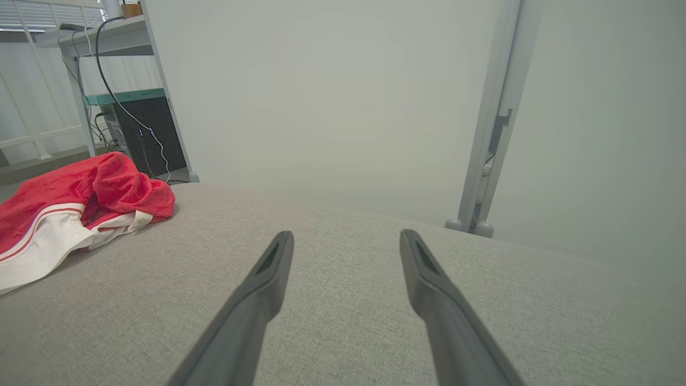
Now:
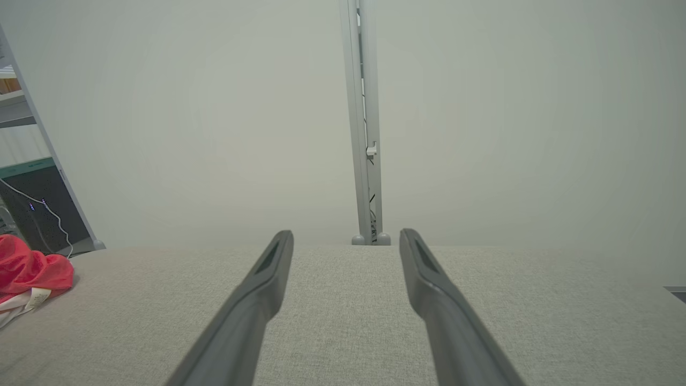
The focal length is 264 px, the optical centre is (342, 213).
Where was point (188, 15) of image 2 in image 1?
out of view
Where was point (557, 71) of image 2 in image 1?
out of view
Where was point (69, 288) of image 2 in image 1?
[170, 217]
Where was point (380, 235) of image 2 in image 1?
[482, 224]
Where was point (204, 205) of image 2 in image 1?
[294, 154]
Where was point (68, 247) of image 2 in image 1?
[166, 174]
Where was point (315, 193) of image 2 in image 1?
[417, 159]
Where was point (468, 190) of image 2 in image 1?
[623, 189]
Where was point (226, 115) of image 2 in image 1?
[336, 55]
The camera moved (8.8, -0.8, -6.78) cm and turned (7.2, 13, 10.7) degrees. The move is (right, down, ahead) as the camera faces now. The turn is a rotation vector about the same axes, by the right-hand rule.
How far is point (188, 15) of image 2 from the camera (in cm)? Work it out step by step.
Match in image 1: out of view, so can't triangulate
Estimated depth ~ 60.7 cm
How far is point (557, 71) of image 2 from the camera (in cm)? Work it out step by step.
Match in image 1: out of view, so can't triangulate
Estimated depth ~ 53.9 cm
